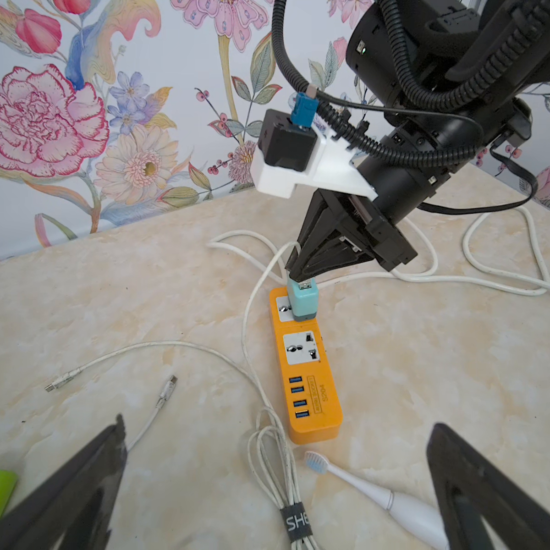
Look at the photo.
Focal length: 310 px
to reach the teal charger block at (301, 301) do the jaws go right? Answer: Yep
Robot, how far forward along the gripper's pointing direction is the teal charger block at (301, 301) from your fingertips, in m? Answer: 0.208 m
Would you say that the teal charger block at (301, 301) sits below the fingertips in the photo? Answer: Nope
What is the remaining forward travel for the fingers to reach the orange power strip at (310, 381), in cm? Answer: 15.8 cm
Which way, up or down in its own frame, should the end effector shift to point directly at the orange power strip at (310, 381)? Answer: Down
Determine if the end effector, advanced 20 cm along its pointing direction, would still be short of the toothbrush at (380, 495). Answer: Nope
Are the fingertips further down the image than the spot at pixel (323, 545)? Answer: Nope
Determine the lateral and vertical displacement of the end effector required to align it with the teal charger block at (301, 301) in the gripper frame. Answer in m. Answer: 0.024 m right; 0.085 m down
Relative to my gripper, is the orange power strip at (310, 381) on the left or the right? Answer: Right
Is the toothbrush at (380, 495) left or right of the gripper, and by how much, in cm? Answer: 8.7 cm right
